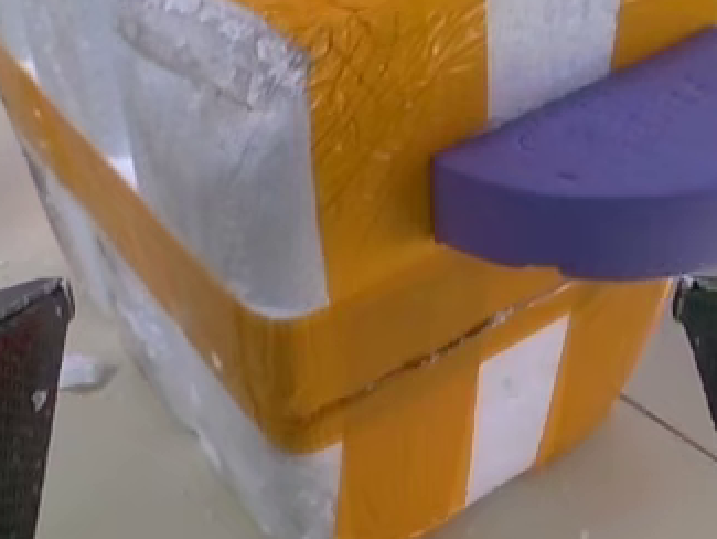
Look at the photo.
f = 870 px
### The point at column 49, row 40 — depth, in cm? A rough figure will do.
25 centimeters

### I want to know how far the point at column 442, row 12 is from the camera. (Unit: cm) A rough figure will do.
16 centimeters

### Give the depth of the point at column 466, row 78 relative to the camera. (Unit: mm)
173 millimeters

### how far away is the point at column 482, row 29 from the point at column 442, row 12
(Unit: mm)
11 millimeters

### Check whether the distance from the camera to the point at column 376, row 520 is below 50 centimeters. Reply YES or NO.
YES

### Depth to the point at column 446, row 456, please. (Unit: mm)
270 millimeters

